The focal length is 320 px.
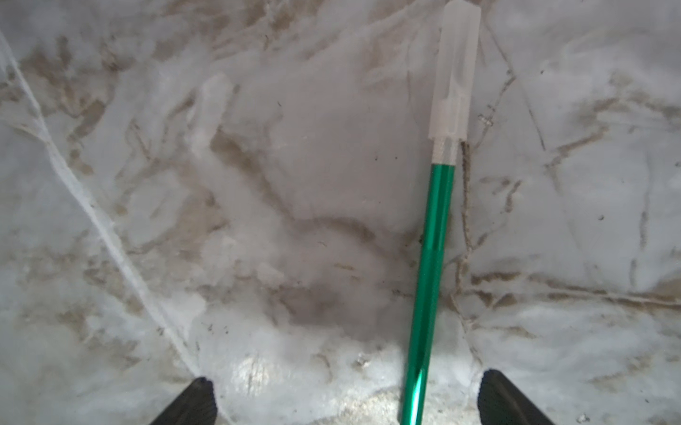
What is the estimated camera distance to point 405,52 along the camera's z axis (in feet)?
0.369

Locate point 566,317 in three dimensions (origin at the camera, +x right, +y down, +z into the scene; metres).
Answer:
(0.080, 0.035, 0.114)

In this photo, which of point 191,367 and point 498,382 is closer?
point 498,382

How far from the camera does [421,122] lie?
113 mm

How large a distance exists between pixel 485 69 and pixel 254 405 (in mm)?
146

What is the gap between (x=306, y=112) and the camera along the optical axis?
0.117 metres

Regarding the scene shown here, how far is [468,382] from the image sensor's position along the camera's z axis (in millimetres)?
118

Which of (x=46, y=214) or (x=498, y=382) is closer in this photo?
(x=498, y=382)

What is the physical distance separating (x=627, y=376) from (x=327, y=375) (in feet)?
0.352

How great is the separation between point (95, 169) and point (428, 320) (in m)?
0.139

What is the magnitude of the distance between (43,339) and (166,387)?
0.186 ft

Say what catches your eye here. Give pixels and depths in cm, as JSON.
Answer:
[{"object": "table", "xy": [89, 161], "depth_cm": 12.7}]

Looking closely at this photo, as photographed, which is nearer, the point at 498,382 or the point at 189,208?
the point at 498,382

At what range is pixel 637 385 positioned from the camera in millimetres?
113

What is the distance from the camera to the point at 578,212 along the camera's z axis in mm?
111

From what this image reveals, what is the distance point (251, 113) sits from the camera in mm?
119

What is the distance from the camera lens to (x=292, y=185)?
120mm

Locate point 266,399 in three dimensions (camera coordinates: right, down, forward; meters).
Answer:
(-0.029, 0.069, 0.127)
